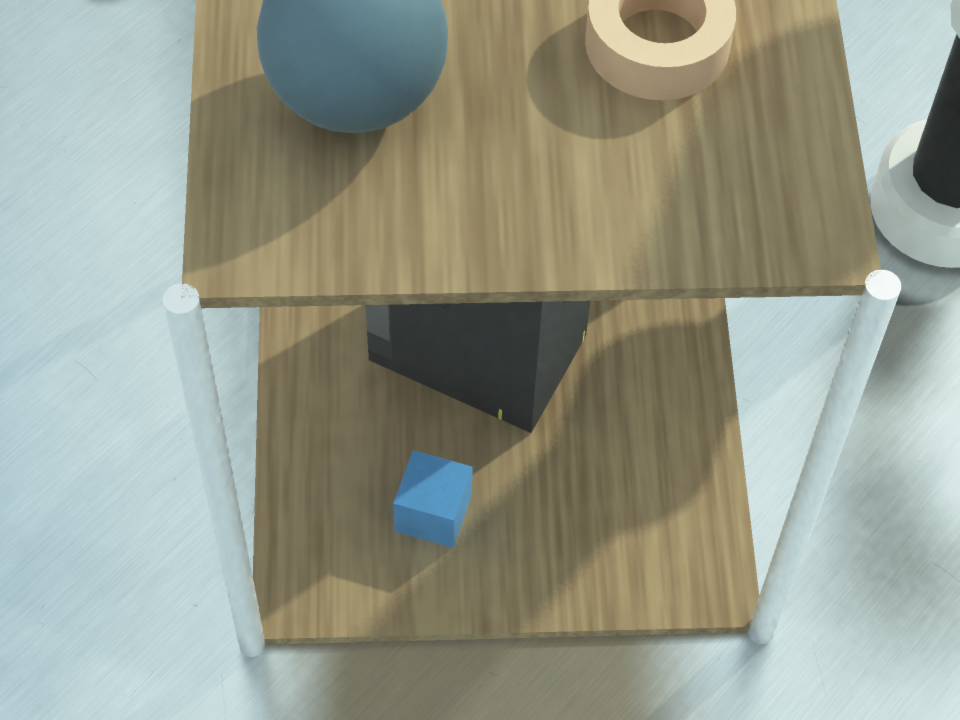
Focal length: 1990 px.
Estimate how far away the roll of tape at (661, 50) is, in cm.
72.4
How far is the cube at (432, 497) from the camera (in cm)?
97.1
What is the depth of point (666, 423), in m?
0.997
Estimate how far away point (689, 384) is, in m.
1.009
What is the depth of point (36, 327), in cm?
102.7
